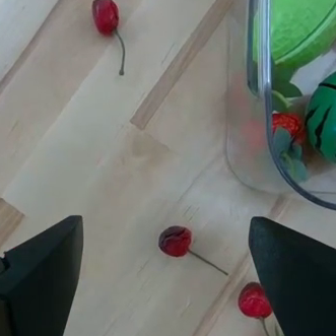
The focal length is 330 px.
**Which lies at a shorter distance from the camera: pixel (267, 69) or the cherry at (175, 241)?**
pixel (267, 69)

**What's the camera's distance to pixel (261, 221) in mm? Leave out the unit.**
104

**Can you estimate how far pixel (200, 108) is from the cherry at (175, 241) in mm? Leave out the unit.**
95

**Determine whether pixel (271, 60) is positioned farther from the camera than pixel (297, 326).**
Yes.

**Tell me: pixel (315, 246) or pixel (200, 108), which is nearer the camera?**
pixel (315, 246)

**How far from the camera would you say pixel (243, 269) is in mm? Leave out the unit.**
230

